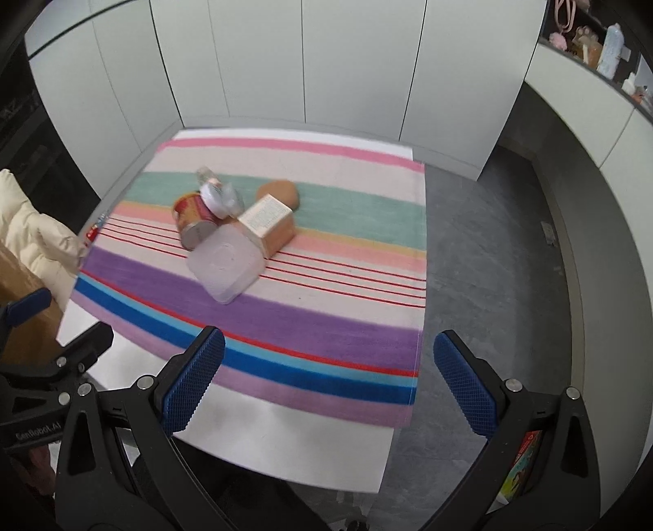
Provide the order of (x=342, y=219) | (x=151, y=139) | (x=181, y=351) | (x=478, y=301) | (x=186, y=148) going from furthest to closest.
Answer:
(x=151, y=139)
(x=478, y=301)
(x=186, y=148)
(x=342, y=219)
(x=181, y=351)

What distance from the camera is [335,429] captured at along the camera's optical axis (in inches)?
8.41

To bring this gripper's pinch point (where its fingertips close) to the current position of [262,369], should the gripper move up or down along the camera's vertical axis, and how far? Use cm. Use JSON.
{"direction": "down", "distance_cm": 8.3}

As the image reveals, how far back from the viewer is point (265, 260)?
12.22 inches

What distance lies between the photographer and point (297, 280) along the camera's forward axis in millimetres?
298

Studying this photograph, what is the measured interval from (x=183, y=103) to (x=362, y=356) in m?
1.678

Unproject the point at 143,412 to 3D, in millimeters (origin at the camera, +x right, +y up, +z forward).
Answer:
(-54, -45, 48)

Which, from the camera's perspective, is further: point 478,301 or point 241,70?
point 241,70

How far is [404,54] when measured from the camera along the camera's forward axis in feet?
2.295

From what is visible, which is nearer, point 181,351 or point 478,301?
point 181,351

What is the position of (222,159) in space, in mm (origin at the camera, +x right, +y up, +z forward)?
(-196, 182, 416)

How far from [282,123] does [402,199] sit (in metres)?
1.071

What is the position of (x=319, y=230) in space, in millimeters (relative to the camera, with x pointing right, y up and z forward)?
(-11, 37, 336)

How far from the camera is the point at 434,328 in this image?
730 millimetres

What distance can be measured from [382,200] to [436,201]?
0.761 metres

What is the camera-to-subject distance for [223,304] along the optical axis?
279mm

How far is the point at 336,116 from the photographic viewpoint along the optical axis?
3.475ft

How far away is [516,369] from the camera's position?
63.7cm

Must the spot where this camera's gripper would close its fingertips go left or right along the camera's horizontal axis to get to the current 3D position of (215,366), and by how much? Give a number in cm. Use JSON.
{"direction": "left", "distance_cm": 5.0}

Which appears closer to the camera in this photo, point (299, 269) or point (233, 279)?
point (233, 279)

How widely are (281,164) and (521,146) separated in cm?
175.8

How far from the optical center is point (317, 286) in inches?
11.60

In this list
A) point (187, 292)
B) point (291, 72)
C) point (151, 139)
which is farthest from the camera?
point (151, 139)

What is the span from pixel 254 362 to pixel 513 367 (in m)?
0.876

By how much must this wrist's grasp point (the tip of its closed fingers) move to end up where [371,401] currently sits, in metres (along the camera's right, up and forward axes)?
(0.044, -0.113, 0.100)

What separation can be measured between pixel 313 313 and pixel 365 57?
1.002 m

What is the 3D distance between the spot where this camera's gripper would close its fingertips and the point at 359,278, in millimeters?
176
